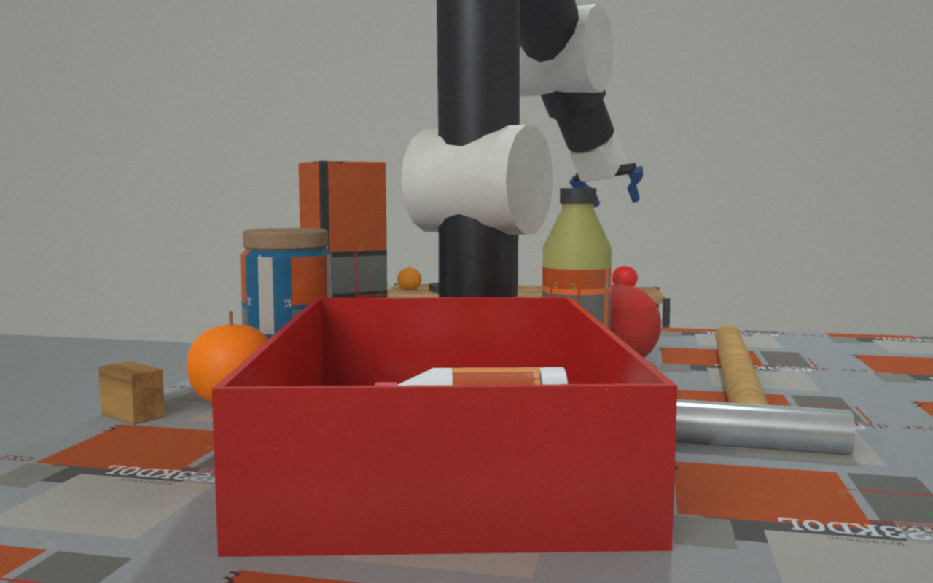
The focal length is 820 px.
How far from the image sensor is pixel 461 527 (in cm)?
36.1

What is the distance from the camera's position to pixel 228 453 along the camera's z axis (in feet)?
1.16

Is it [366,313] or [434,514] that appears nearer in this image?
[434,514]

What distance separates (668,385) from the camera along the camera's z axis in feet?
1.17

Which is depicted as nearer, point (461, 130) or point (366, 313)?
point (366, 313)

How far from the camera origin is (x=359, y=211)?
827 millimetres

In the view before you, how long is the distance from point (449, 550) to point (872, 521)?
0.679ft

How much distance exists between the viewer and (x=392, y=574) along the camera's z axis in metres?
0.34

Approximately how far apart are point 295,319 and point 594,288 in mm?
248

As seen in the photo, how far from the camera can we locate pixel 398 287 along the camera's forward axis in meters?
2.46

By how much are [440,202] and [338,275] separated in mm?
143

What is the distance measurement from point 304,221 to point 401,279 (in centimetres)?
150.2

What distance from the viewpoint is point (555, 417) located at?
0.36 meters

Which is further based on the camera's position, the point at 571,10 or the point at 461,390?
the point at 571,10

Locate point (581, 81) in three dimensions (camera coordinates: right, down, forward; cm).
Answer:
(13.4, -24.5, 95.9)

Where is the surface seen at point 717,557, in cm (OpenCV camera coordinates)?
(10.9, 11.6, 35.9)

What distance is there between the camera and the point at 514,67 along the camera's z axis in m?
0.75
